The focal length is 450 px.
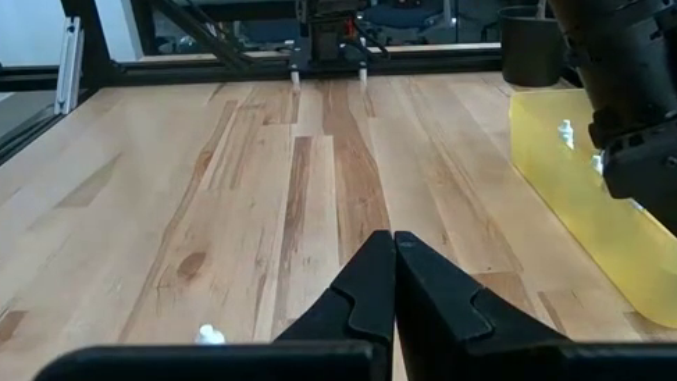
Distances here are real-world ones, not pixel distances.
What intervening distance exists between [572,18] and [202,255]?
0.989 ft

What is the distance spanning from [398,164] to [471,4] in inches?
124.21

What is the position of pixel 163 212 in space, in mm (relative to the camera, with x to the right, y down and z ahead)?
(-158, 19, 412)

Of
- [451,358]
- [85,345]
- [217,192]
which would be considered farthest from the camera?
[217,192]

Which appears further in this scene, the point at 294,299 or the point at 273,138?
the point at 273,138

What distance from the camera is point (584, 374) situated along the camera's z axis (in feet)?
0.114

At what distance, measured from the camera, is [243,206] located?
1.363 ft

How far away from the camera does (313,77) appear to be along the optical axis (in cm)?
73.6

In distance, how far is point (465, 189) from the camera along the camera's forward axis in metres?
0.420

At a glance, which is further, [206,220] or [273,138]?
[273,138]

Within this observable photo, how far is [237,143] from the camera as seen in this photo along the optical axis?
0.533 m

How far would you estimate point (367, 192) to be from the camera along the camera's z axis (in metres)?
0.427

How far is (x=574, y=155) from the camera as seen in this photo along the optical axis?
0.330 meters

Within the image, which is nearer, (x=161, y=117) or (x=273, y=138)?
(x=273, y=138)

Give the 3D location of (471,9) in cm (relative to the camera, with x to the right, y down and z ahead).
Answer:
(97.5, -132.4, 319.4)

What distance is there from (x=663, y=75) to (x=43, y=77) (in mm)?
855

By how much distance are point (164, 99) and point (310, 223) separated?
41.3cm

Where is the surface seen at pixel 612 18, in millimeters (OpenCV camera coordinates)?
(147, -92, 232)

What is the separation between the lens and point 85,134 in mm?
575

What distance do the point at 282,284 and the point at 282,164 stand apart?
0.606 ft

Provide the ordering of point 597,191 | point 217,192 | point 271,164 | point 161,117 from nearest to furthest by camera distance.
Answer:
point 597,191 → point 217,192 → point 271,164 → point 161,117

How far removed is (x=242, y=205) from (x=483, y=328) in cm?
37.3

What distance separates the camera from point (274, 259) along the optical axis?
349mm
